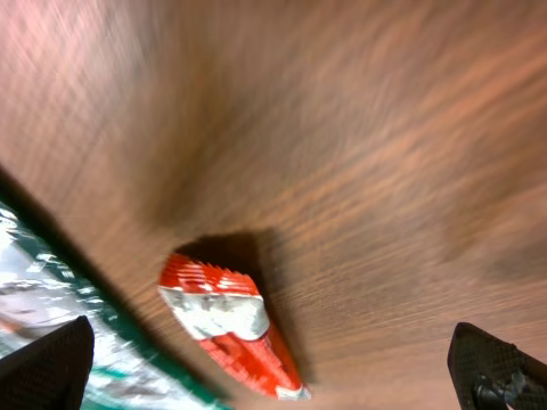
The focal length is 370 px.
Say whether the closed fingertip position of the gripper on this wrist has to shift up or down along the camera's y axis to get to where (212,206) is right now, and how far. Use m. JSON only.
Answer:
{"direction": "up", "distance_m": 0.034}

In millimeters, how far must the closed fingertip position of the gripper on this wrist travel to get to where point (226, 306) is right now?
20

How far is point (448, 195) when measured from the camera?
8.1cm

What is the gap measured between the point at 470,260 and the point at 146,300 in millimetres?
120

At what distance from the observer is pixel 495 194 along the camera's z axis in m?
0.08

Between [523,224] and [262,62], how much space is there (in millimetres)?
70

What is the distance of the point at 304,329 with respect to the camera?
15.3 centimetres

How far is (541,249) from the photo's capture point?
3.60 inches

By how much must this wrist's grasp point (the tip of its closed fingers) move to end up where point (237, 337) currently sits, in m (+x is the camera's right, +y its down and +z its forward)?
(-0.011, 0.010, 0.028)

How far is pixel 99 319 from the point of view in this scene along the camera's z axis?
0.472 ft

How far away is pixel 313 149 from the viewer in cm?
7.6

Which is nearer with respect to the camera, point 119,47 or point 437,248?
point 119,47

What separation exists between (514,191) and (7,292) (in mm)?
164

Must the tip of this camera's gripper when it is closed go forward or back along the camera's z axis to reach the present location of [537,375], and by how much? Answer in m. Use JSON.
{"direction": "back", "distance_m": 0.028}

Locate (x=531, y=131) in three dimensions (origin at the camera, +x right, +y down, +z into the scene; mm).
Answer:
(46, -13, 65)

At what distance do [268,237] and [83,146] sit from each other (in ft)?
0.17

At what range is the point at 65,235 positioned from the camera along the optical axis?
11.7 cm

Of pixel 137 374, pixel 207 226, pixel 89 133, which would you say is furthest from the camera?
pixel 137 374

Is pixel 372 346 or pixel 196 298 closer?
pixel 196 298

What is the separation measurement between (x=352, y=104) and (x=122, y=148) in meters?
0.05

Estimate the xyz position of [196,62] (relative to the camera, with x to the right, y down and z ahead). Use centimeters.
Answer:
(-1.3, -2.5, 6.3)

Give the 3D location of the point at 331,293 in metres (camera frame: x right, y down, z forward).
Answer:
(0.019, 0.030, 0.124)

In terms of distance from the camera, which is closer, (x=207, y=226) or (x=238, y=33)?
(x=238, y=33)

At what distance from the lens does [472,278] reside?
10.6cm

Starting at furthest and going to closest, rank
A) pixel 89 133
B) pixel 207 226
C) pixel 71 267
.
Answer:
pixel 71 267 > pixel 207 226 > pixel 89 133

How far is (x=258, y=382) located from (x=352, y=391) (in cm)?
8.8

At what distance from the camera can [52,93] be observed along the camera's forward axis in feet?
0.24
